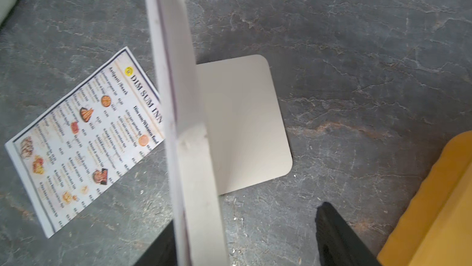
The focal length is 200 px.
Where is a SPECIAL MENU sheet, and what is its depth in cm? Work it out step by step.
Location: (73, 152)
Endpoints: (55, 103), (117, 179)
Apparent span = √((117 - 55)² + (179 - 103)²) = 98 px
Physical span ≈ 14.0 cm
Depth = focal length · physical span / apparent span = 200 · 14.0 / 98 = 28.6 cm
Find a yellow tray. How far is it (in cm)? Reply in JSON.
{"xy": [471, 238], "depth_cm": 22.9}
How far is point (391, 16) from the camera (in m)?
0.282
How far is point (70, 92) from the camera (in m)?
0.293
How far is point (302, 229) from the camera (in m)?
0.245
